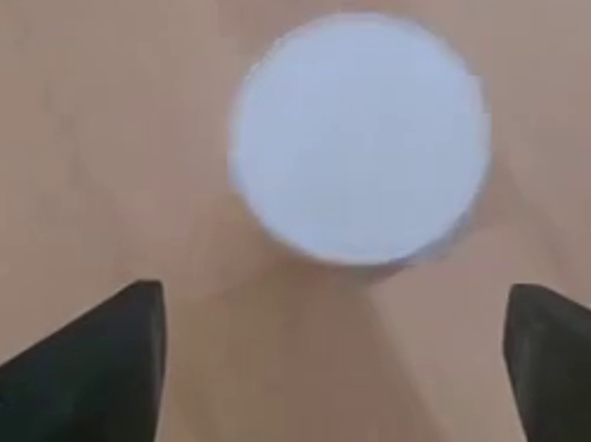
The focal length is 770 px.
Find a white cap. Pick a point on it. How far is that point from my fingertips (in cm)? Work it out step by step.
Where the fingertips would meet: pixel (336, 327), depth ≈ 10.9 cm
White cap: pixel (362, 119), depth ≈ 14.6 cm
Forward = object depth − fingertip depth = 14.6 − 10.9 = 3.7 cm
Right of the fingertips ≈ 0.9 cm
Down from the fingertips ≈ -3.3 cm
Distance = √(forward² + right² + down²) = √(3.7² + 0.9² + (-3.3)²) = 5.0 cm
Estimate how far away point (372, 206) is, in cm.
14.1
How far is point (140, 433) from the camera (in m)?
0.09
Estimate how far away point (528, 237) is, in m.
0.20
